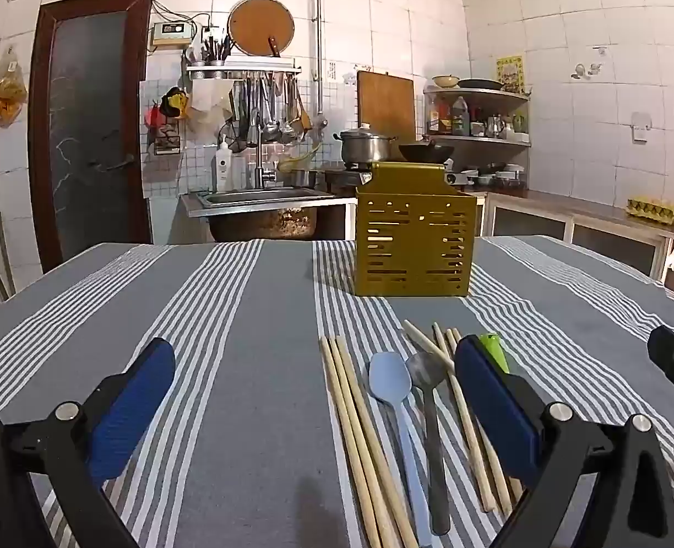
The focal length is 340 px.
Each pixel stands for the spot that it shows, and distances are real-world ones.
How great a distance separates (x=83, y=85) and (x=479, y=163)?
2.593 m

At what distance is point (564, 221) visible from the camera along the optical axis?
52.77 inches

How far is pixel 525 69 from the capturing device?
175.9 centimetres

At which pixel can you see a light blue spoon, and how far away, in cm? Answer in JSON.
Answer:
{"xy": [392, 390], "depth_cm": 25.0}

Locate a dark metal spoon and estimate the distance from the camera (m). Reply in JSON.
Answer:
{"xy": [425, 379], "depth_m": 0.260}

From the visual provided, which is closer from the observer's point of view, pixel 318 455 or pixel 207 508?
pixel 207 508

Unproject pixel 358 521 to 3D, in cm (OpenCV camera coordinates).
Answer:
(1.4, 13.2, 14.6)

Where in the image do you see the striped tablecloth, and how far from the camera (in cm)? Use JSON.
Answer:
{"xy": [230, 335], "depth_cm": 32.5}

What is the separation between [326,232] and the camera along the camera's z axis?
1.460 m

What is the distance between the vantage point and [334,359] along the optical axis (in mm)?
293

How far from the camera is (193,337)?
315mm

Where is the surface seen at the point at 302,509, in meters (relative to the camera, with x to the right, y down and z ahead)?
(-0.016, 0.129, 0.153)

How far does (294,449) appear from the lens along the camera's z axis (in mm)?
197

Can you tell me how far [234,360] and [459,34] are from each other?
2.801m

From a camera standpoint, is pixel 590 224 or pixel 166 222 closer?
pixel 590 224

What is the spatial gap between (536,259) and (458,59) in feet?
7.505

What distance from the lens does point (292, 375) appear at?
0.891ft

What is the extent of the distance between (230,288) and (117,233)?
141.3cm

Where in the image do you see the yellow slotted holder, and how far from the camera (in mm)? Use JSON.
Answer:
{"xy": [411, 247], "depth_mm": 411}

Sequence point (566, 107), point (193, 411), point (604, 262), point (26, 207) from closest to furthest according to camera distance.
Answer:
point (193, 411)
point (604, 262)
point (26, 207)
point (566, 107)

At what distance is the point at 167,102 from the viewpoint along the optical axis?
47.01 inches
